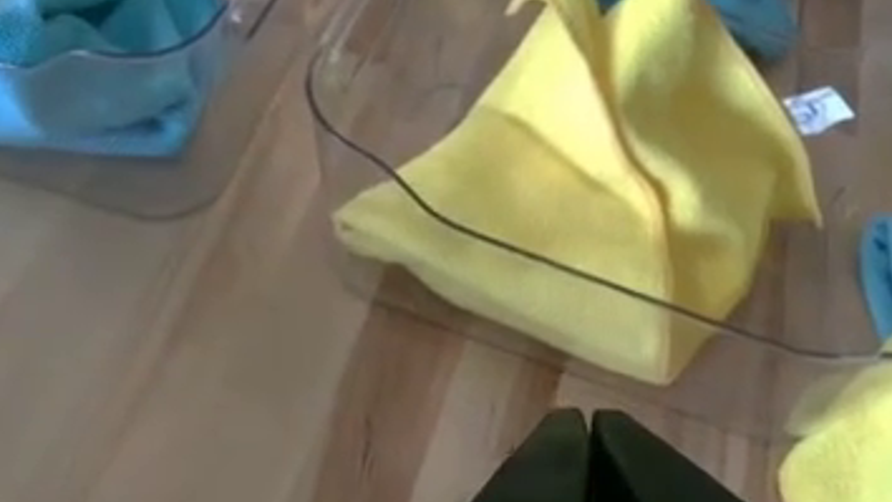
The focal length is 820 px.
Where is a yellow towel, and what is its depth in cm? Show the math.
Position in the image: (618, 162)
Edges: (489, 83), (741, 293)
Size in the image = √((741 − 489)² + (293 − 83)²) = 328 px
Physical size ≈ 15.1 cm
Distance = focal length × physical size / size in the image = 820 × 15.1 / 328 = 37.8 cm
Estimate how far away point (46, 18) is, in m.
0.313
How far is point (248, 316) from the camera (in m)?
0.337
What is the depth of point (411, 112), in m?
0.409
